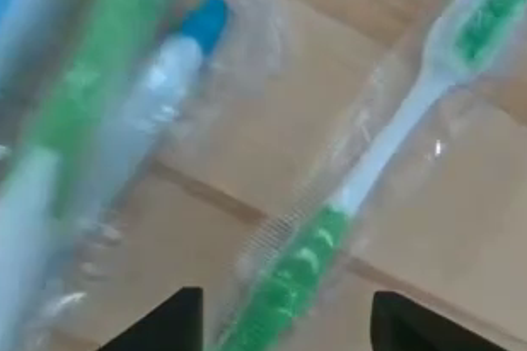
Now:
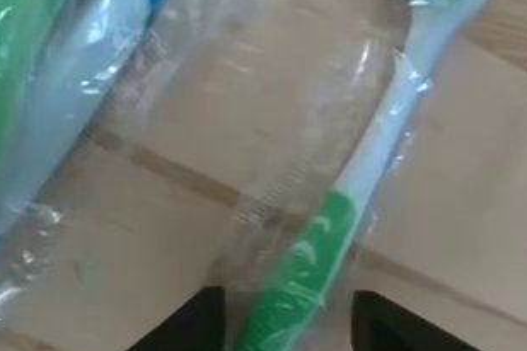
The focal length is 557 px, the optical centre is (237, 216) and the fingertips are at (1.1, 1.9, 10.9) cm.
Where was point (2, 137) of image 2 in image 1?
[79, 166]
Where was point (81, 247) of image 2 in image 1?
[135, 260]
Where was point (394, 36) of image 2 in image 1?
[402, 85]
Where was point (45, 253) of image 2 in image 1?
[104, 264]
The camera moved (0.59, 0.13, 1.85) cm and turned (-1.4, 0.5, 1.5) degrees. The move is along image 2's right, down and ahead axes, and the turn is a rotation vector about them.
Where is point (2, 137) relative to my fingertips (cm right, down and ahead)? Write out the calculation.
In image 1: (79, 166)
Lens distortion: small
With the camera's turn undone = (79, 166) rotated by (1.4, -0.5, -1.5) degrees = (72, 156)
Disparity in x = 72 - 2 = 70 px
Pixels from centre = 72 - 237 = -165 px
Depth = (focal length * move right - pixels from centre * move ahead) / disparity = (557 * 0.59 - (-165) * 1.85) / 70 = (328.63 - (-305.25)) / 70 = 633.88 / 70 = 9.1 cm
Right of the camera = (x - centre x) * depth / focal length = (2 - 237) * 9.1 / 557 = -3.8 cm
Down from the camera = (y - centre y) * depth / focal length = (137 - 216) * 9.1 / 557 = -1.3 cm
Offset = (right, down, depth) - fingertips = (-3.8, -1.3, 9.1) - (1.1, 1.9, 10.9) = (-4.9, -3.2, -1.8) cm
Between the fingers? no
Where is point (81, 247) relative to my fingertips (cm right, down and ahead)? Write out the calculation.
In image 1: (135, 260)
Lens distortion: small
With the camera's turn undone = (135, 260) rotated by (1.4, -0.5, -1.5) degrees = (131, 249)
Disparity in x = 131 - 81 = 50 px
Pixels from centre = 131 - 237 = -106 px
Depth = (focal length * move right - pixels from centre * move ahead) / disparity = (557 * 0.59 - (-106) * 1.85) / 50 = (328.63 - (-196.1)) / 50 = 524.73 / 50 = 10.5 cm
Right of the camera = (x - centre x) * depth / focal length = (81 - 237) * 10.5 / 557 = -2.9 cm
Down from the camera = (y - centre y) * depth / focal length = (247 - 216) * 10.5 / 557 = 0.6 cm
Offset = (right, down, depth) - fingertips = (-2.9, 0.6, 10.5) - (1.1, 1.9, 10.9) = (-4.0, -1.3, -0.4) cm
Between the fingers? maybe
